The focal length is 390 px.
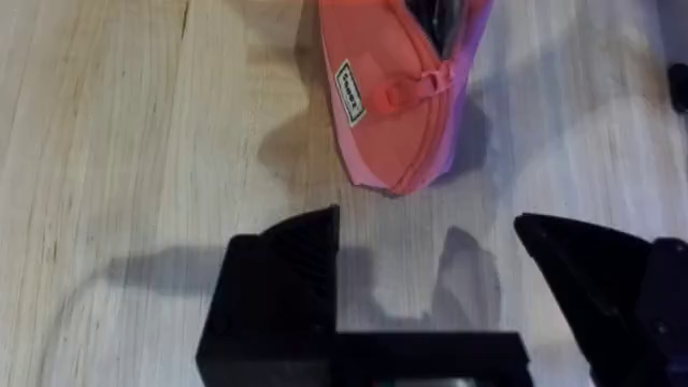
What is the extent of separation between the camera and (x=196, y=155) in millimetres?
258

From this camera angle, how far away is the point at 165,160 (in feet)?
0.833

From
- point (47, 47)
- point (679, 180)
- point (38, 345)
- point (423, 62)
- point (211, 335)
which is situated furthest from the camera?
point (679, 180)

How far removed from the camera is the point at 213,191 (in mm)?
255

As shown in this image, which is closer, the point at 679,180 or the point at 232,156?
the point at 232,156

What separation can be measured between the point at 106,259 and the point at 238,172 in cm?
9.3

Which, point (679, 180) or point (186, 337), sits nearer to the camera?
point (186, 337)

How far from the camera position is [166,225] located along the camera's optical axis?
245 millimetres

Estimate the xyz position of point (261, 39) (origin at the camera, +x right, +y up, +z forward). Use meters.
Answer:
(-0.058, 0.116, 0.286)

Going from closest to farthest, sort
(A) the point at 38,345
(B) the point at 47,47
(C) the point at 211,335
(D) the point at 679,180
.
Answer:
(C) the point at 211,335, (A) the point at 38,345, (B) the point at 47,47, (D) the point at 679,180

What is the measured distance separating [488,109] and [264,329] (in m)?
0.261

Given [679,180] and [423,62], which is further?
[679,180]

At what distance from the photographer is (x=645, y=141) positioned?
0.330 meters

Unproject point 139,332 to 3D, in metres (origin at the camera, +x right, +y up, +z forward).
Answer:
(-0.118, -0.079, 0.229)

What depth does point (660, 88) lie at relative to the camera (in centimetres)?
34.7

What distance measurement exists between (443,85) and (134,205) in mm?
196

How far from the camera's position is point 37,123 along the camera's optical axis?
9.64 inches

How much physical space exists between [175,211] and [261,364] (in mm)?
166

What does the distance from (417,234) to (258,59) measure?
0.169m

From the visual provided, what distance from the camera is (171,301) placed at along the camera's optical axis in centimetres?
23.5

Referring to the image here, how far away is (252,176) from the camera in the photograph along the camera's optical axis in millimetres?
262

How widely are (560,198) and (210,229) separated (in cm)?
25.9

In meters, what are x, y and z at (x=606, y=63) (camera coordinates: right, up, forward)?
(0.232, 0.117, 0.342)
